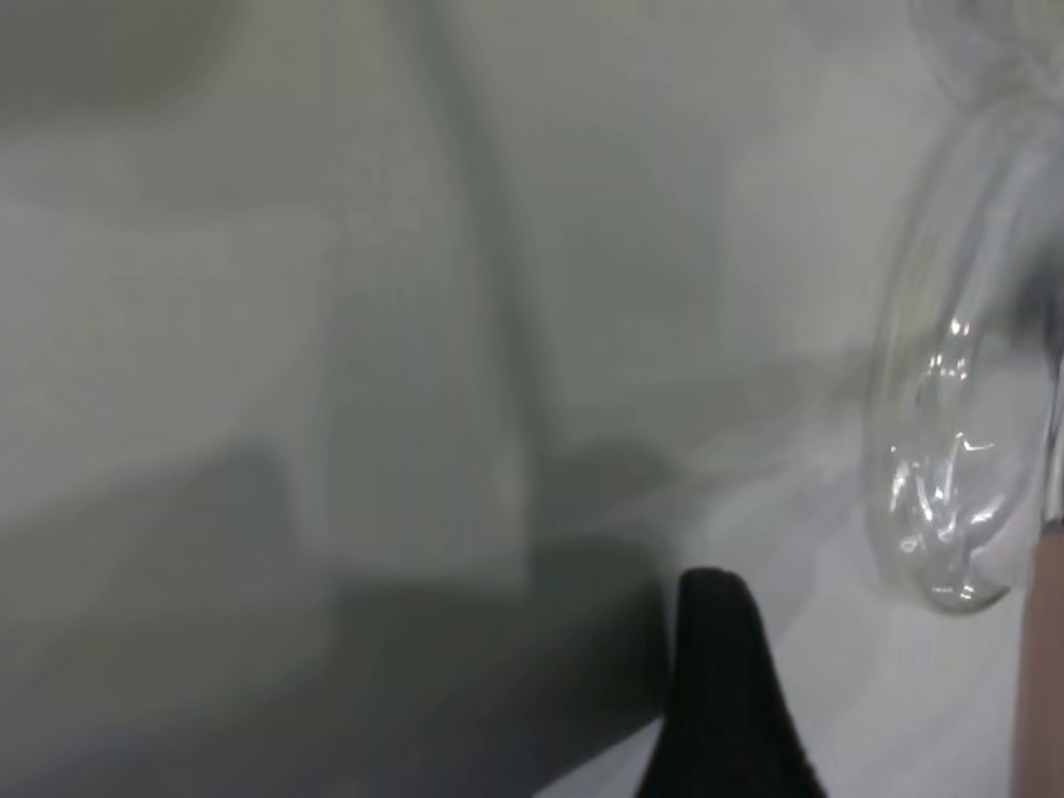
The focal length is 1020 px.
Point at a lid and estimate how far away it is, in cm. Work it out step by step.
Pixel: (961, 389)
Endpoints: (938, 606), (992, 106)
Apparent span = sqrt((992 - 938)^2 + (606 - 106)^2) = 503 px
Real span ≈ 9.5 cm
Distance from the camera = focal length * real span / apparent span = 1020 * 9.5 / 503 = 19.3 cm
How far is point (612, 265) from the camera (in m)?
0.112
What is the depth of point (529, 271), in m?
0.103
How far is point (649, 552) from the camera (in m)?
0.128
